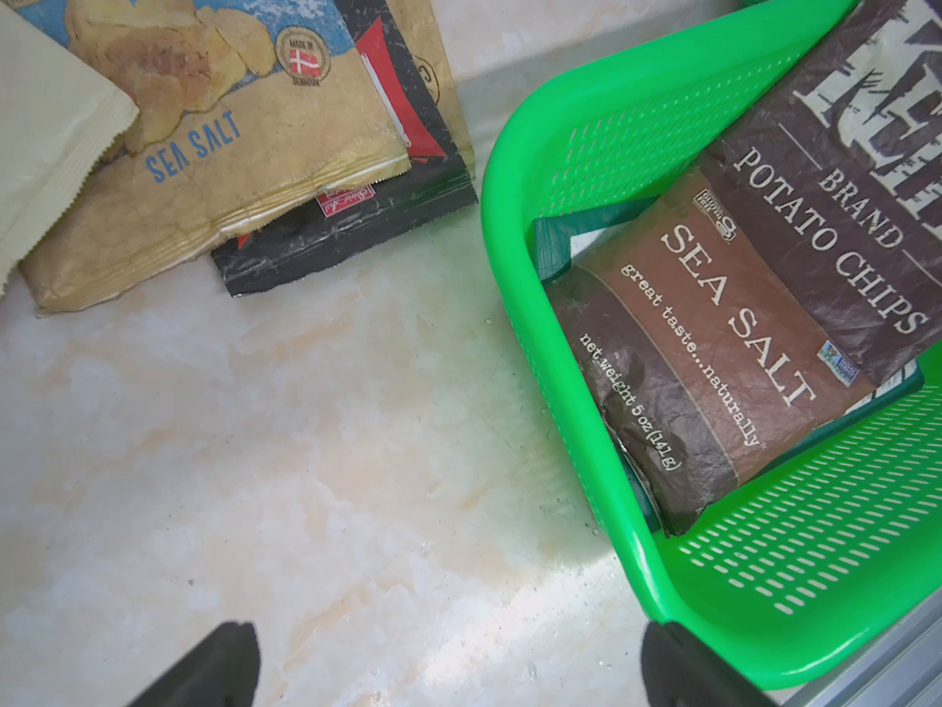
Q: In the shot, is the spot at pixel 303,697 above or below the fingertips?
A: below
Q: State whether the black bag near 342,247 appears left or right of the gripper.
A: left
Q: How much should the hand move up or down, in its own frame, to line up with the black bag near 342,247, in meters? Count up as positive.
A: 0.050
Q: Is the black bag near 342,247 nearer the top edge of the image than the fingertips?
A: yes
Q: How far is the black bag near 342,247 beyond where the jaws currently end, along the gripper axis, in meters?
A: 0.188
